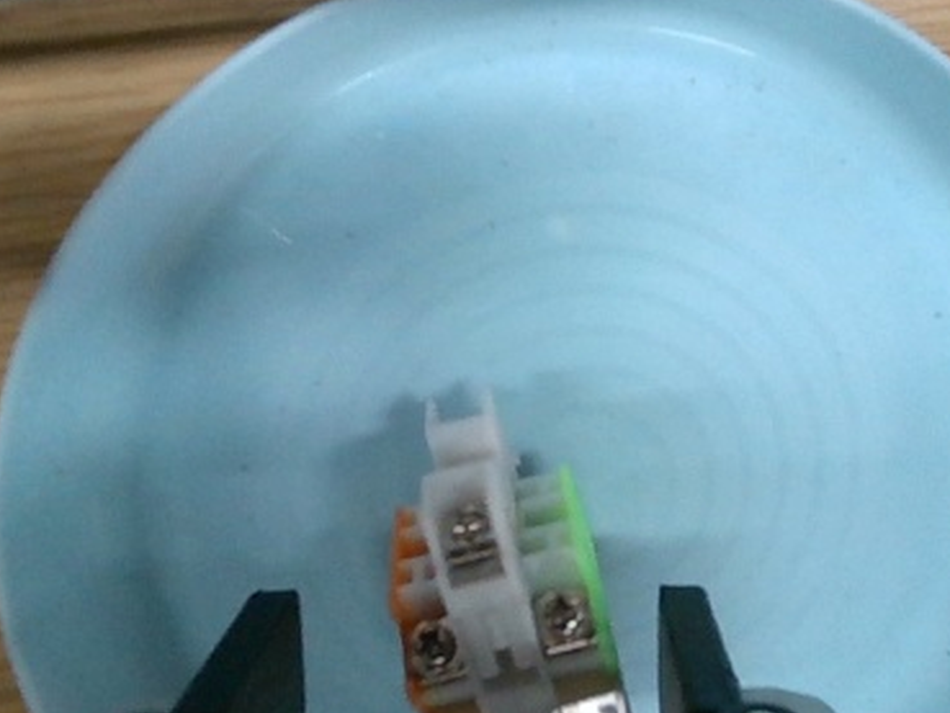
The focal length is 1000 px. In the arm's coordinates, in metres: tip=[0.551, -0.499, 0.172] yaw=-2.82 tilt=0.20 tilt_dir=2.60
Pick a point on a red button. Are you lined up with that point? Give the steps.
Red button: pixel (498, 626)
Where the gripper would land: (481, 637)
Offset right in the image ~ 0.001 m
Offset up in the image ~ 0.013 m
Image right, in the arm's axes = (cos(yaw), sin(yaw)) = (cos(-2.82), sin(-2.82)) = (-0.949, -0.316)
Image up, in the arm's axes = (-sin(yaw), cos(yaw)) = (0.316, -0.949)
Move = offset right * image right + offset up * image up = 0.001 * (-0.949, -0.316) + 0.013 * (0.316, -0.949) = (0.003, -0.013) m
Goal = tip + move = (0.551, -0.499) + (0.003, -0.013) = (0.554, -0.512) m
Distance to move = sqrt(0.003**2 + (-0.013)**2) = 0.013 m
Lined up (within 0.02 m)? 0.013 < 0.02, so yes
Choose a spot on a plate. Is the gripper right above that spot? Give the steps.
Plate: pixel (742, 250)
Where the gripper would land: (481, 637)
Offset right in the image ~ 0.047 m
Offset up in the image ~ 0.060 m
Image right, in the arm's axes = (cos(yaw), sin(yaw)) = (cos(-2.82), sin(-2.82)) = (-0.949, -0.316)
Image up, in the arm's axes = (-sin(yaw), cos(yaw)) = (0.316, -0.949)
Move = offset right * image right + offset up * image up = 0.047 * (-0.949, -0.316) + 0.060 * (0.316, -0.949) = (-0.026, -0.072) m
Goal = tip + move = (0.551, -0.499) + (-0.026, -0.072) = (0.525, -0.571) m
Distance to move = sqrt((-0.026)**2 + (-0.072)**2) = 0.077 m
Lined up (within 0.02 m)? 0.077 >= 0.02, so no
